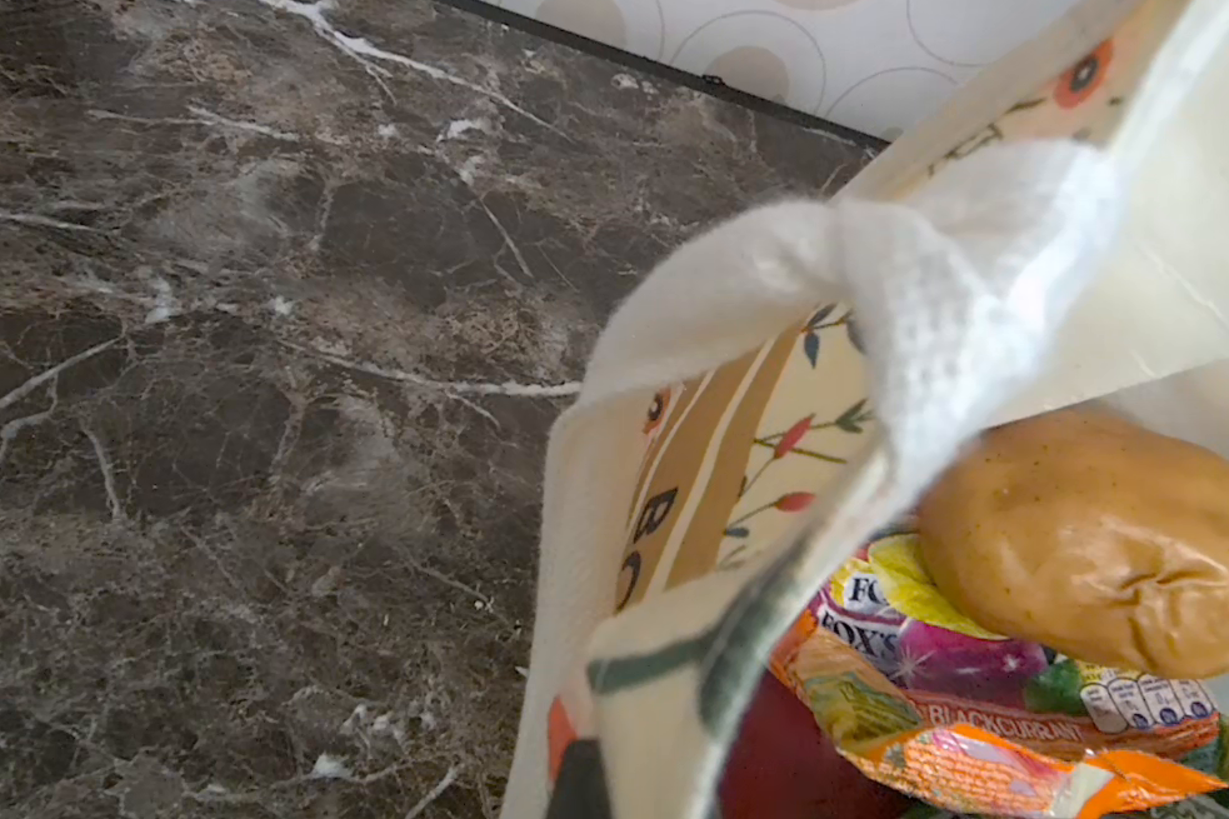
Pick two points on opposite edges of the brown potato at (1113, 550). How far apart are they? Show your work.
Real size ≈ 5.7 cm
Edge pixels: (1077, 658), (1153, 432)
Apparent size = √((1153 - 1077)² + (658 - 432)²) = 238 px
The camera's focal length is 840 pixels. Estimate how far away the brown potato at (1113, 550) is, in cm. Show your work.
Distance = focal length × real size / apparent size = 840 × 5.7 / 238 = 20.1 cm
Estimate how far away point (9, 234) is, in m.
0.32
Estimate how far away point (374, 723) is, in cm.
27.9
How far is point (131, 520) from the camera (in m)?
0.29
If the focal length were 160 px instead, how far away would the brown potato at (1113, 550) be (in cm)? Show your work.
Distance = focal length × real size / apparent size = 160 × 5.7 / 238 = 3.8 cm
